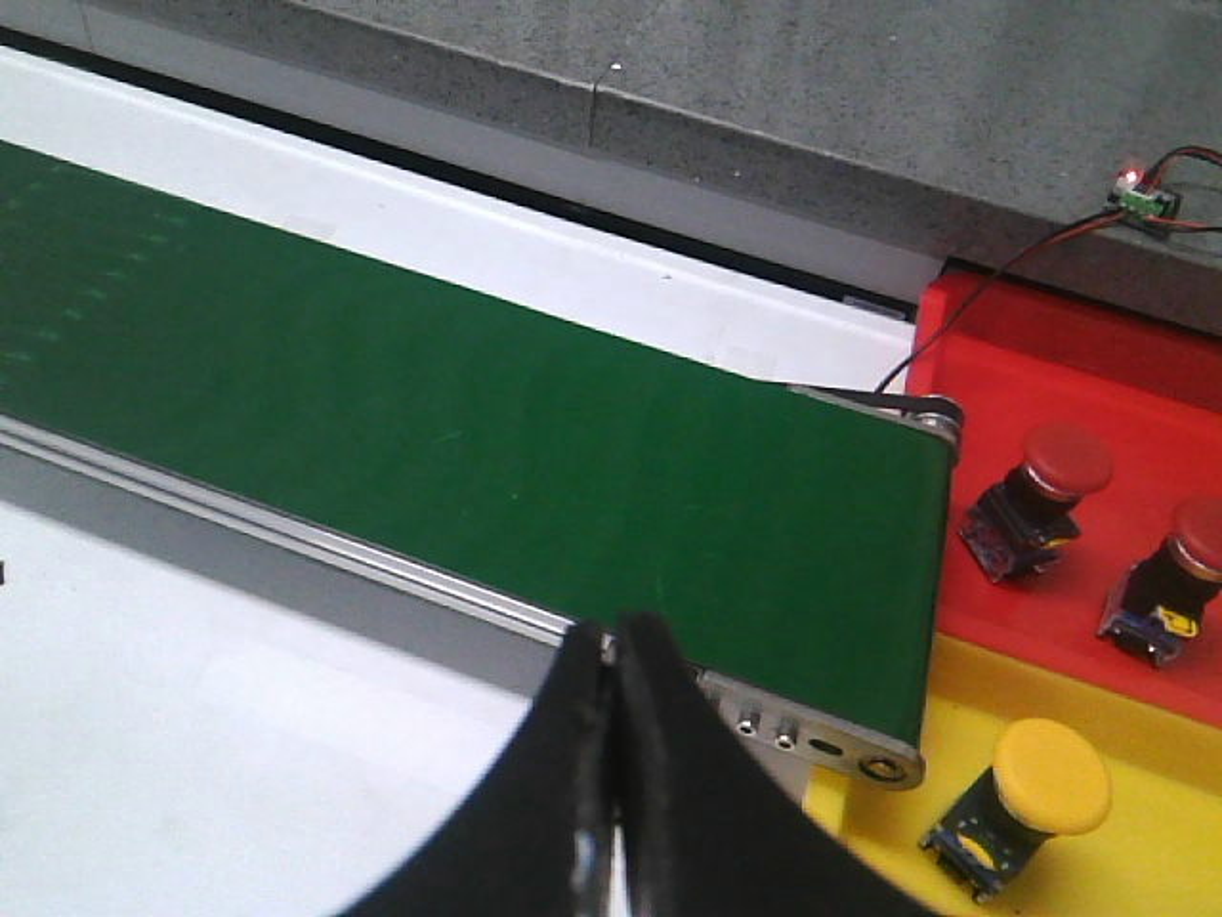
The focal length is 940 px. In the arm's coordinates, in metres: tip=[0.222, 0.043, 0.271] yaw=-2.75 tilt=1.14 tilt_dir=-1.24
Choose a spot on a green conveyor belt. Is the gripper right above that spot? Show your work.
Green conveyor belt: pixel (587, 472)
Going straight down, the gripper lands: below the image
Gap right in the image ≈ 0.009 m
Gap up in the image ≈ 0.199 m
Image right, in the arm's axes = (cos(yaw), sin(yaw)) = (cos(-2.75), sin(-2.75)) = (-0.924, -0.382)
Image up, in the arm's axes = (-sin(yaw), cos(yaw)) = (0.382, -0.924)
Move = gap right * image right + gap up * image up = 0.009 * (-0.924, -0.382) + 0.199 * (0.382, -0.924) = (0.068, -0.187) m
Goal = tip + move = (0.222, 0.043) + (0.068, -0.187) = (0.290, -0.144) m
Distance to move = sqrt(0.068^2 + (-0.187)^2) = 0.199 m
Lined up (within 0.02 m)? 0.199 >= 0.02, so no
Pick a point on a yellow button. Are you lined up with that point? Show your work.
Yellow button: pixel (1054, 784)
Going straight down, the gripper lands: below the image
Gap right in the image ≈ 0.161 m
Gap up in the image ≈ 0.075 m
Image right, in the arm's axes = (cos(yaw), sin(yaw)) = (cos(-2.75), sin(-2.75)) = (-0.924, -0.382)
Image up, in the arm's axes = (-sin(yaw), cos(yaw)) = (0.382, -0.924)
Move = gap right * image right + gap up * image up = 0.161 * (-0.924, -0.382) + 0.075 * (0.382, -0.924) = (-0.120, -0.131) m
Goal = tip + move = (0.222, 0.043) + (-0.120, -0.131) = (0.102, -0.088) m
Distance to move = sqrt((-0.120)^2 + (-0.131)^2) = 0.178 m
Lined up (within 0.02 m)? 0.178 >= 0.02, so no
